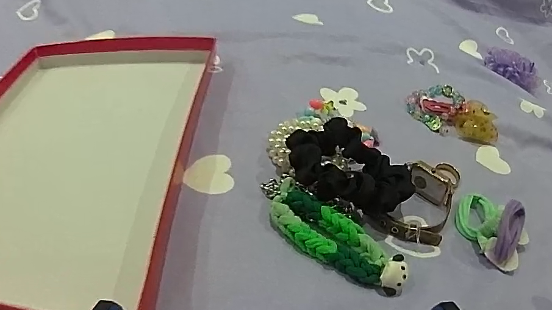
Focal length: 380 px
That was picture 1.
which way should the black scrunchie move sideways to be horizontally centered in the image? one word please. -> left
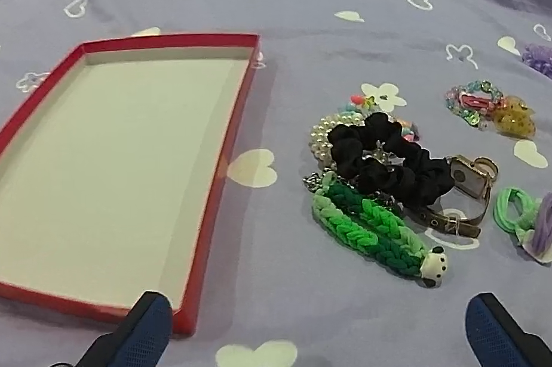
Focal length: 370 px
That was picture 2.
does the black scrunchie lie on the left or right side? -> right
